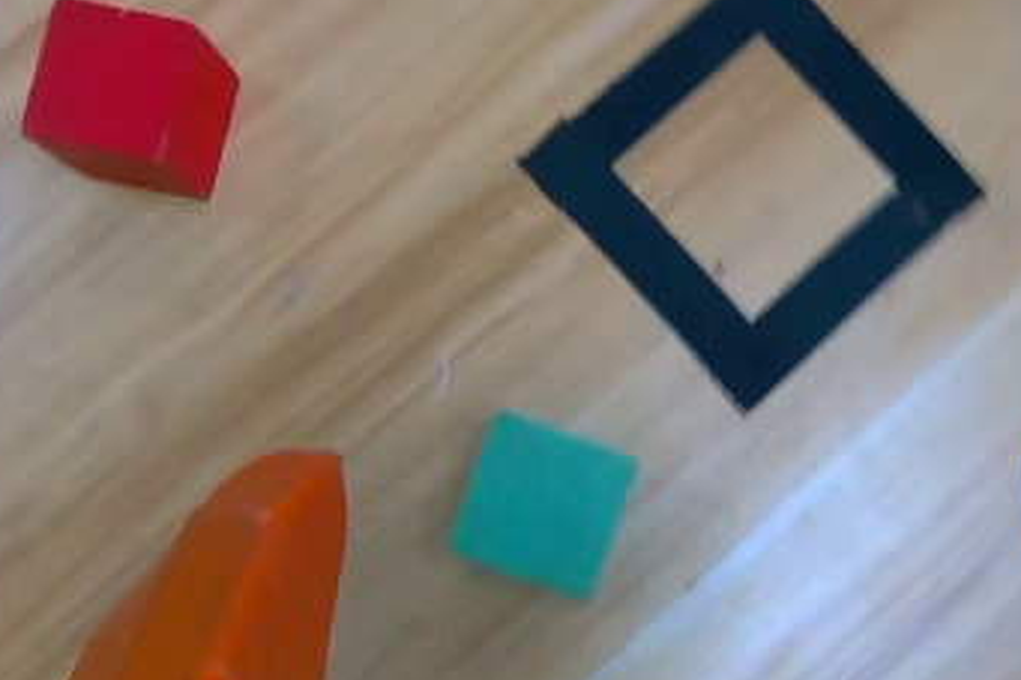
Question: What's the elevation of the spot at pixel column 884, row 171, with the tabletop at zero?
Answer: 0.0 cm

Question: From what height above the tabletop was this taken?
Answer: 34.9 cm

